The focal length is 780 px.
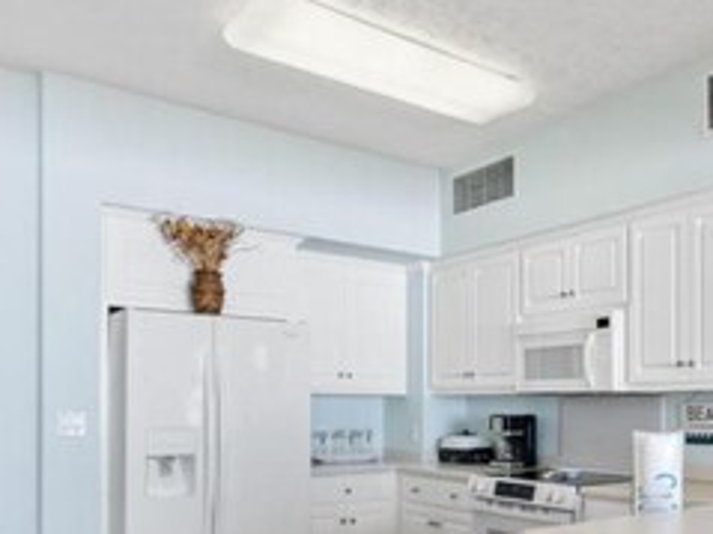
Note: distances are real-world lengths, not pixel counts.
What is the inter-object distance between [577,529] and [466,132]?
3.51 metres

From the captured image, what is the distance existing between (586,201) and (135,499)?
267cm

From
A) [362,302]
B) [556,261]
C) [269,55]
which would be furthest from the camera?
[362,302]

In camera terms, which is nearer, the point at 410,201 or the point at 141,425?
the point at 141,425

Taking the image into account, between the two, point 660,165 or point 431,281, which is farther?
point 431,281

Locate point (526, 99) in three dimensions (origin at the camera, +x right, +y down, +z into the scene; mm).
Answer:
(874, -824, 3899)

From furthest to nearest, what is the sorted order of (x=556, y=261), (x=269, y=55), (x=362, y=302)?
(x=362, y=302) → (x=556, y=261) → (x=269, y=55)

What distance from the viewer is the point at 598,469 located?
4139 mm

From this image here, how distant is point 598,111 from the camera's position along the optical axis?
4.05 metres

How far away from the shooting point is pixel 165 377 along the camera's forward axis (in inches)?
160

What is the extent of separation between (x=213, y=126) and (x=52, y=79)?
0.77m

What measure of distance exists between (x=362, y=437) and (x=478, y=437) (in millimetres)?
878

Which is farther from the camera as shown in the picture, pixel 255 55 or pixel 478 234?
pixel 478 234

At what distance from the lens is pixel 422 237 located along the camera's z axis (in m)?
5.24

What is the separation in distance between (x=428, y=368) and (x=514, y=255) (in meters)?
1.11

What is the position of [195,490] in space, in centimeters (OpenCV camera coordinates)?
(-75, 112, 403)

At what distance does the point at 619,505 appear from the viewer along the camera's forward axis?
3268 millimetres

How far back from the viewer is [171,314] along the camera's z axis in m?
4.10

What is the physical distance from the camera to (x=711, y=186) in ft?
10.9

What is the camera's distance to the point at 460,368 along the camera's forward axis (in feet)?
16.1

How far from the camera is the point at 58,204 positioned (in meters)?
4.17

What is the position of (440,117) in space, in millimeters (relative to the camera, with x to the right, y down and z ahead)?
(495, -800, 4362)

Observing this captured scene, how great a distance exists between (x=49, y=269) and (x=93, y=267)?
19 centimetres
